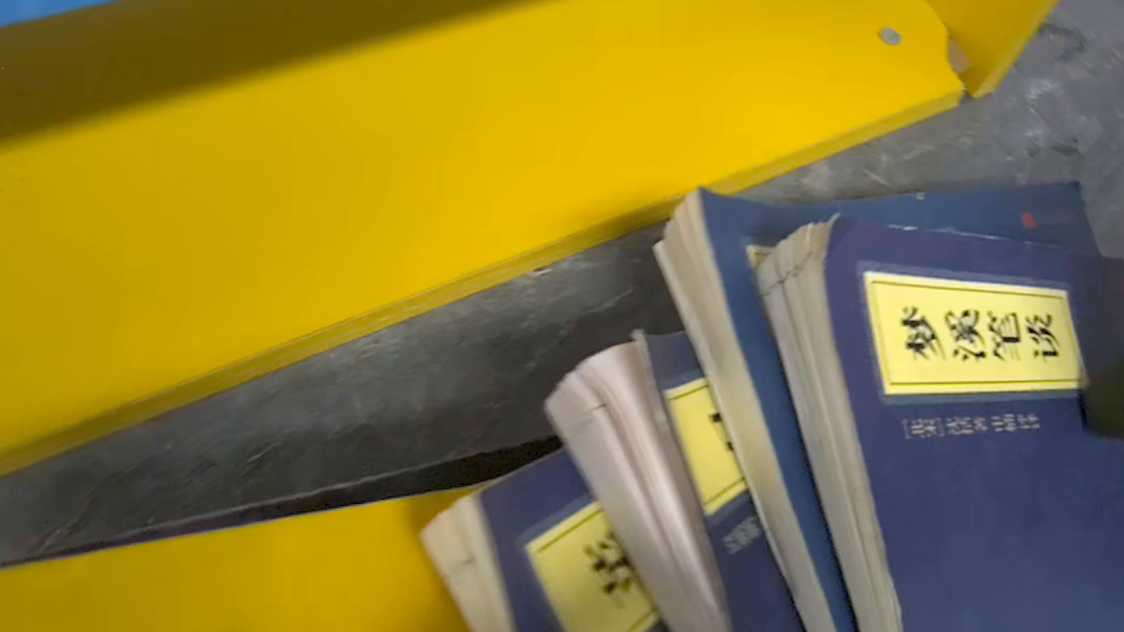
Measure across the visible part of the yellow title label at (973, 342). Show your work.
Real size ≈ 2.8 cm
Opposite edges: (972, 281), (974, 392)
Size in the image = √((974 - 972)² + (392 - 281)²) = 111 px
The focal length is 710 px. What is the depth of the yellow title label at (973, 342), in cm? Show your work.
Depth = focal length · real size / size in the image = 710 · 2.8 / 111 = 17.9 cm
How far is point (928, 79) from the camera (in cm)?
31.5
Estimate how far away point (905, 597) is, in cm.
15.8
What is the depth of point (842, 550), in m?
0.163
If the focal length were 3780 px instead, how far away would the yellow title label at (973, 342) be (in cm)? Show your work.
Depth = focal length · real size / size in the image = 3780 · 2.8 / 111 = 95.4 cm
